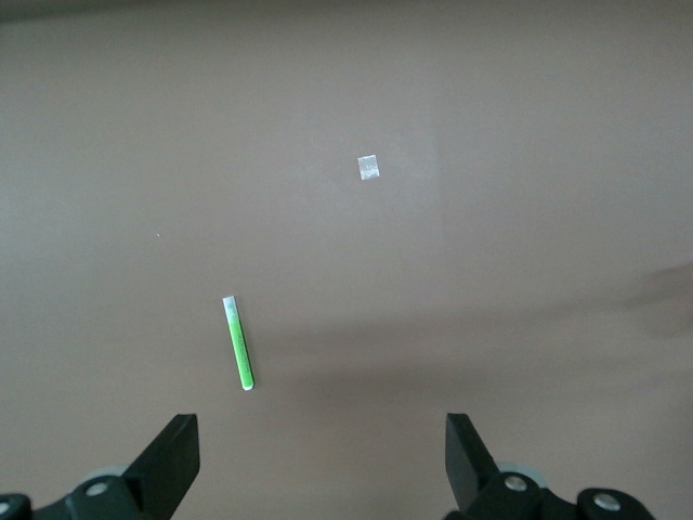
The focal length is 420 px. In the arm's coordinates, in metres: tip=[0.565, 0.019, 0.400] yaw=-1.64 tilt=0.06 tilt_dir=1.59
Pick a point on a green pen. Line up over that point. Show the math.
Green pen: at (237, 341)
Going straight down, the gripper lands at: (361, 282)
Offset right in the picture ≈ -0.170 m
Offset up in the picture ≈ -0.079 m
Picture right, in the arm's axes = (cos(yaw), sin(yaw)) = (cos(-1.64), sin(-1.64)) = (-0.069, -0.998)
Picture up, in the arm's axes = (-sin(yaw), cos(yaw)) = (0.998, -0.069)
Move = offset right × picture right + offset up × picture up = -0.170 × (-0.069, -0.998) + (-0.079) × (0.998, -0.069) = (-0.067, 0.175) m
Target = tip + move = (0.565, 0.019) + (-0.067, 0.175) = (0.498, 0.194) m
Distance to move = √((-0.067)² + 0.175²) = 0.187 m
Lined up already (within 0.02 m)? 0.187 ≥ 0.02, so no
